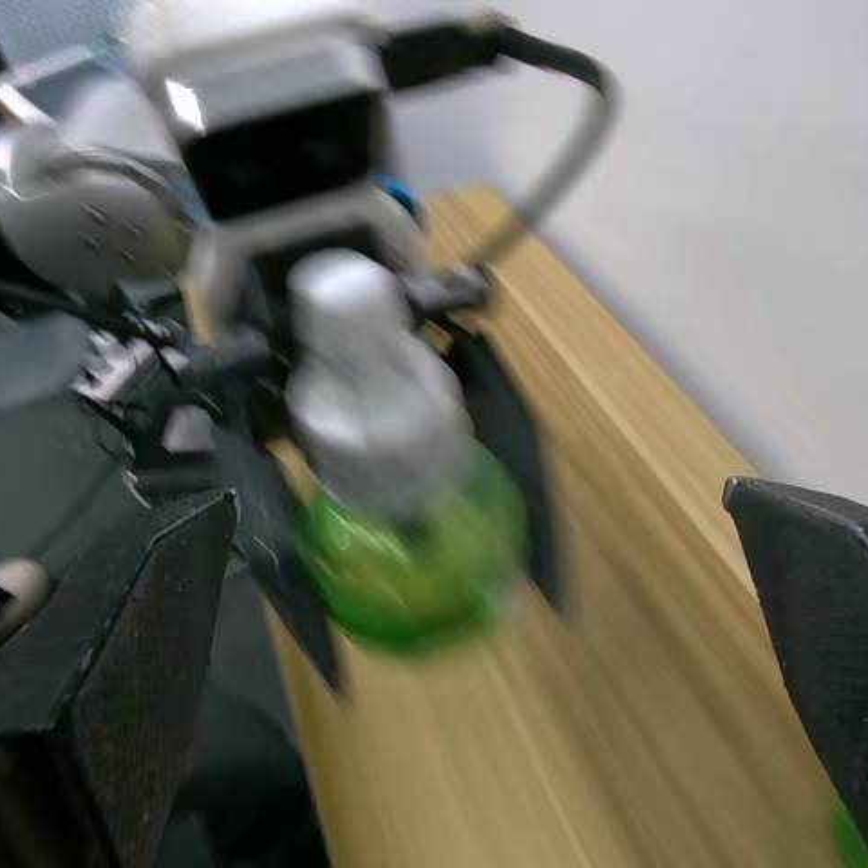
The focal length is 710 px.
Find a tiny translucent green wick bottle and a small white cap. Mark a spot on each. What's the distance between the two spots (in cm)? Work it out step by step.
Tiny translucent green wick bottle: at (415, 516), depth: about 14.3 cm
Small white cap: at (375, 398), depth: about 12.7 cm
Offset in the image plane: about 2.4 cm
Depth offset = 14.3 - 12.7 = 1.6 cm
Total distance = sqrt(offset in the image plane^2 + depth offset^2) = sqrt(2.4^2 + 1.6^2) = 2.9 cm
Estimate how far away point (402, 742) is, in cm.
32.0
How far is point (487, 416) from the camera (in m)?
0.181
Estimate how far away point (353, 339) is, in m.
0.120
